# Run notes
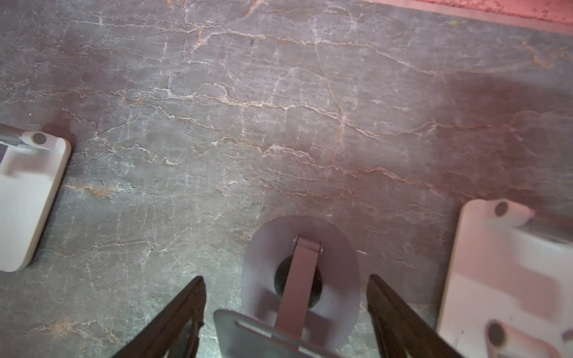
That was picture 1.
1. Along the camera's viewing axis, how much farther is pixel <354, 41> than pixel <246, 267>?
Roughly 3.8 cm
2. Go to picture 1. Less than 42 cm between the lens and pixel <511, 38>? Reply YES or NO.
YES
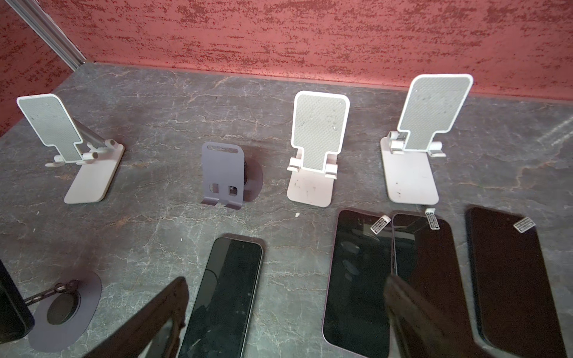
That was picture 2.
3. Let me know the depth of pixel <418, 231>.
Roughly 26.0 cm
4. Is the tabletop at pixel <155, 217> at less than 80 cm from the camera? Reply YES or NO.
YES
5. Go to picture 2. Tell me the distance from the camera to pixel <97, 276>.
Roughly 27.5 cm
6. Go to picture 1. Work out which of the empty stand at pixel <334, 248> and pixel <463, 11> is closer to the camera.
The empty stand at pixel <334, 248>
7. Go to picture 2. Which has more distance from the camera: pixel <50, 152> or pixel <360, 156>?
Pixel <50, 152>
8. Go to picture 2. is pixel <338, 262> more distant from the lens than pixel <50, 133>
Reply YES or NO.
NO
